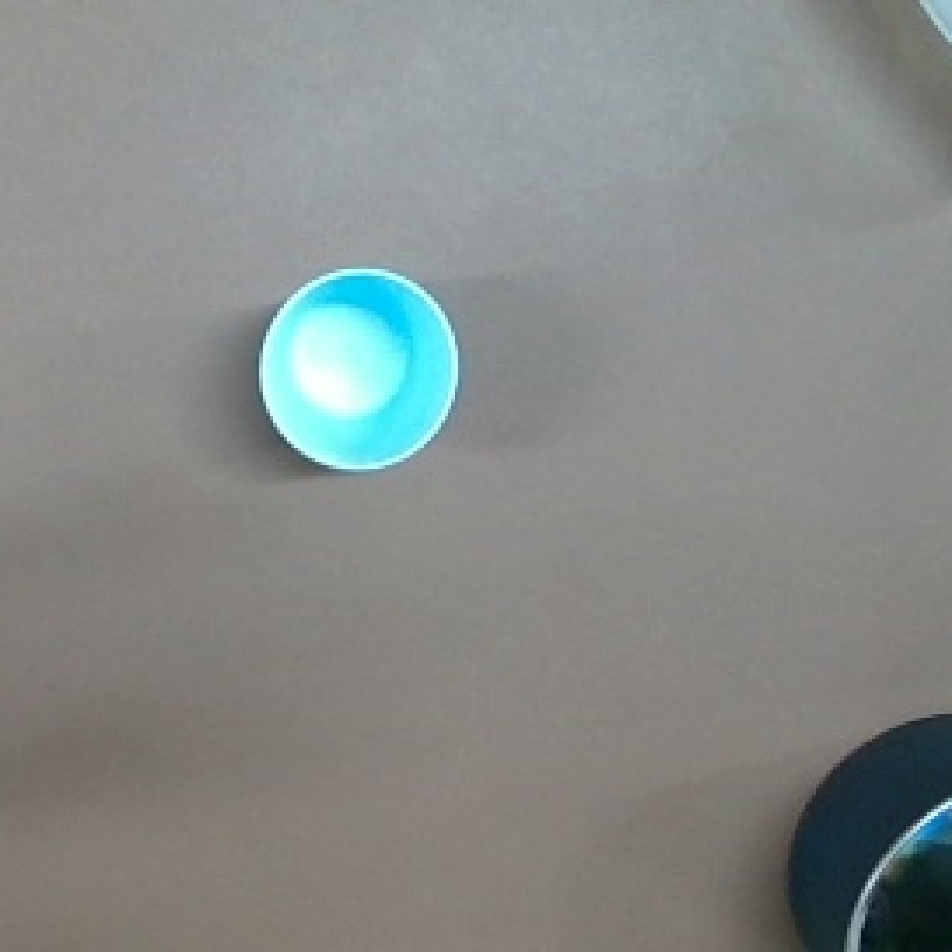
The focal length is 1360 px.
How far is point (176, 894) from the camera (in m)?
0.662
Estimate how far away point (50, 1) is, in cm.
56.1
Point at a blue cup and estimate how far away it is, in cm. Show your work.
Location: (362, 355)
Edges: (358, 271), (358, 470)
Size in the image = 470 - 271 = 199 px
True size ≈ 8.3 cm
Distance from the camera = focal length · true size / size in the image = 1360 · 8.3 / 199 = 56.7 cm
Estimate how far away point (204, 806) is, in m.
0.650
